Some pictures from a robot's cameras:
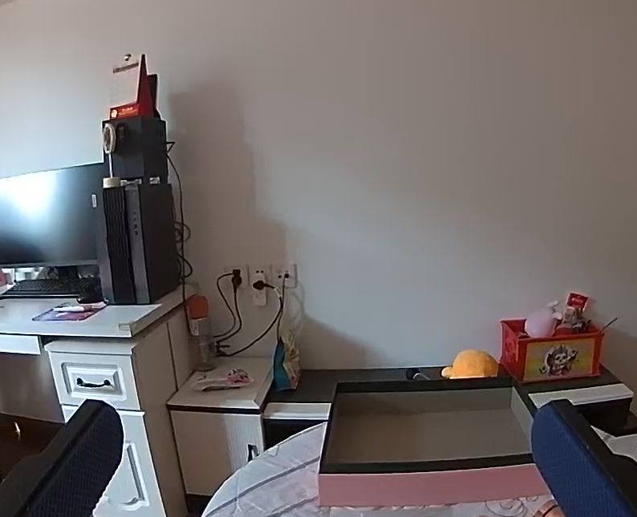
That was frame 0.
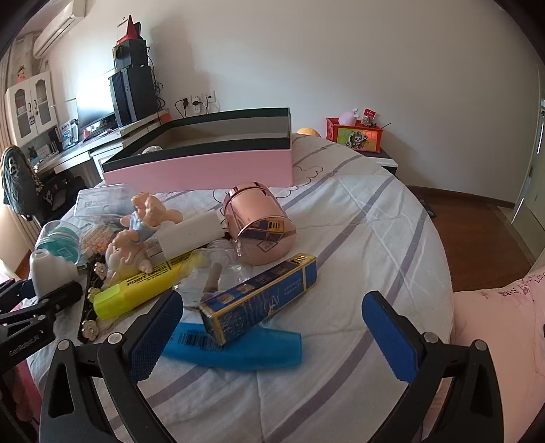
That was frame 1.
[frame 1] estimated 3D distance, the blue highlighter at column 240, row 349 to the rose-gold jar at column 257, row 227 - 0.08m.
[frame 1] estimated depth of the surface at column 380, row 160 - 1.11m.
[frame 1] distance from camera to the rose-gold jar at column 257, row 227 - 0.14m.
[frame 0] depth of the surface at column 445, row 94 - 1.64m.
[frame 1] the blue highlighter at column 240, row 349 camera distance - 0.09m.
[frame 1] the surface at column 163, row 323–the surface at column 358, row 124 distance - 1.41m.
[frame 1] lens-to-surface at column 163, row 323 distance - 0.08m.
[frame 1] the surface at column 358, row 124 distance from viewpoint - 1.18m.
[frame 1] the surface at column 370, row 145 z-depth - 1.18m.
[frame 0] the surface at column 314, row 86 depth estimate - 1.68m.
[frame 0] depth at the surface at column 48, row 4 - 1.73m.
